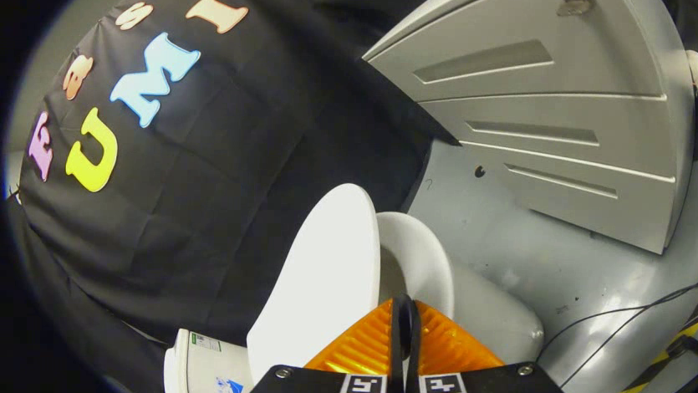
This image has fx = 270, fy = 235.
In the actual world, the grey drawer cabinet located at [560, 118] is how far from the booth wall located at [217, 151]? Round it. Answer: 95 cm.
the depth at the booth wall located at [217, 151]? Round it. Answer: 87 cm.
Am I right that the point at [290, 232] is closer to the camera than the point at [491, 43], or not? Answer: No.
